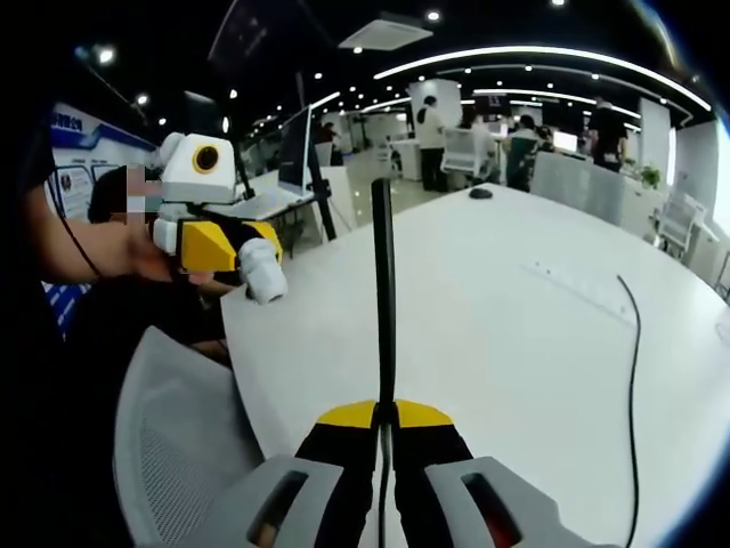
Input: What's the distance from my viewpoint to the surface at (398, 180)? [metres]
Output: 4.251 metres.
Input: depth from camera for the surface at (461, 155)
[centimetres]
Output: 249.7 centimetres.
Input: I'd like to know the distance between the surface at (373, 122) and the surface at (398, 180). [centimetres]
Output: 201.5 centimetres.
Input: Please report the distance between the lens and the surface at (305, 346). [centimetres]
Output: 36.9 centimetres.
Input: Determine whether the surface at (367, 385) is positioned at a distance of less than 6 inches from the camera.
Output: No.
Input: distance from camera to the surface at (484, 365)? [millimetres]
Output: 294 millimetres.
